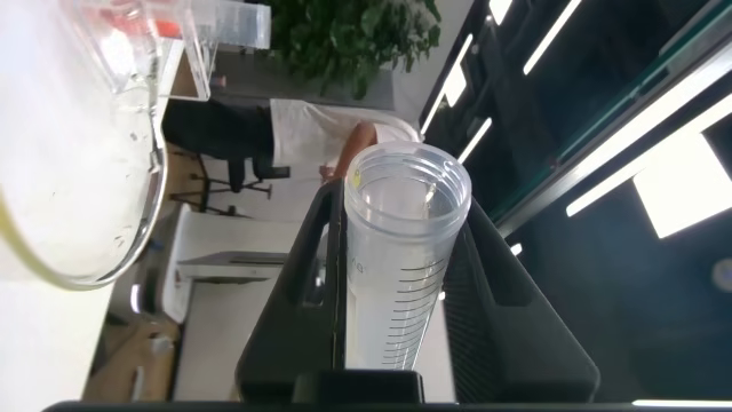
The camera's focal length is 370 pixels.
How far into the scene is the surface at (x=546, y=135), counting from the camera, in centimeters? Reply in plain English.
In camera coordinates, the surface at (x=546, y=135) has a depth of 390.6cm.
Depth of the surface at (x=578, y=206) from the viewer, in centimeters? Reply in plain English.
Relative to the camera, the surface at (x=578, y=206) sits at a depth of 354.8cm.
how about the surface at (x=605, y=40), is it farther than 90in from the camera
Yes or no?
Yes
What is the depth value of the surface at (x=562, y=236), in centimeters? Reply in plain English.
The estimated depth of the surface at (x=562, y=236) from the camera is 385.6cm.
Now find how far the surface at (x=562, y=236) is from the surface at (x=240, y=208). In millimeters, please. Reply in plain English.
A string stretched from the surface at (x=240, y=208) to the surface at (x=562, y=236) would measure 3250mm.
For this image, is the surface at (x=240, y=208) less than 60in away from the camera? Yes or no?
No
